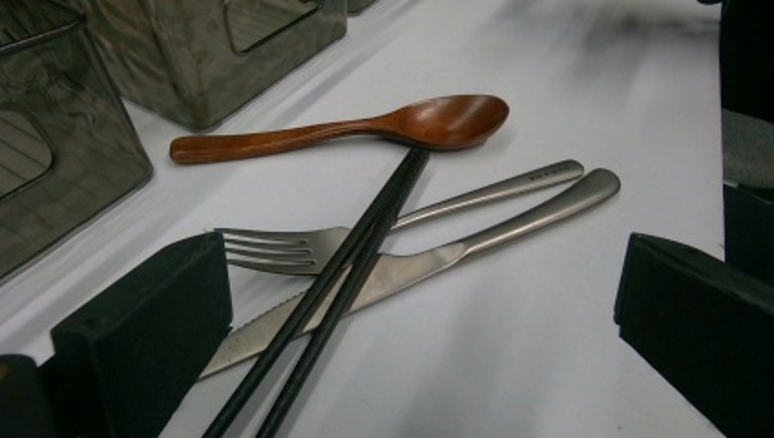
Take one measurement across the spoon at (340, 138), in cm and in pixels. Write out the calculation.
Real span ≈ 17.9 cm
Edges: (177, 162), (506, 115)
Span in the image = √((506 - 177)² + (162 - 115)²) = 332 px
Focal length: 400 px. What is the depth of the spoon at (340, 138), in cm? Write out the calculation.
Distance = focal length × real span / span in the image = 400 × 17.9 / 332 = 21.6 cm
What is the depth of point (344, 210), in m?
0.195
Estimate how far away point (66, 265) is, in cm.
16.6
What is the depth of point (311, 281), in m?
0.169
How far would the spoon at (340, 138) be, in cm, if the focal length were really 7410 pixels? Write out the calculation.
Distance = focal length × real span / span in the image = 7410 × 17.9 / 332 = 399.5 cm
